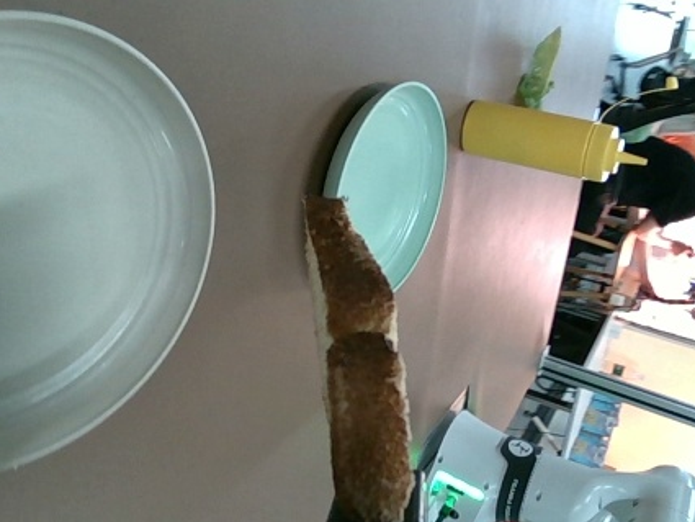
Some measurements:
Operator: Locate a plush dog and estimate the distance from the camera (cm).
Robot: No plush dog in view, so I can't say.
